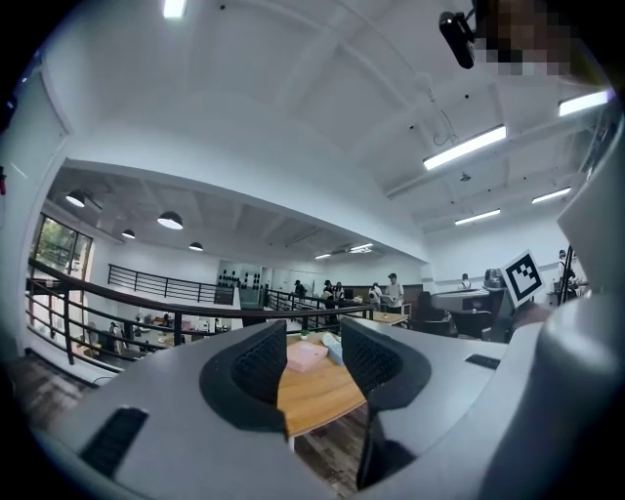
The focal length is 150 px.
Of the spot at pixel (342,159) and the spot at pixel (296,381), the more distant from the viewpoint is the spot at pixel (342,159).
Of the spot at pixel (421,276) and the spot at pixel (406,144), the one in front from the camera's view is the spot at pixel (406,144).
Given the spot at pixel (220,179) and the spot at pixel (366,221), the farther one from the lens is the spot at pixel (366,221).
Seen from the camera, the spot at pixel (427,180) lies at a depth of 2.44m.
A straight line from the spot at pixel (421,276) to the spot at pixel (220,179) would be 5.99m long.
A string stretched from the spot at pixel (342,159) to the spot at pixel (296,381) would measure 3.11m.
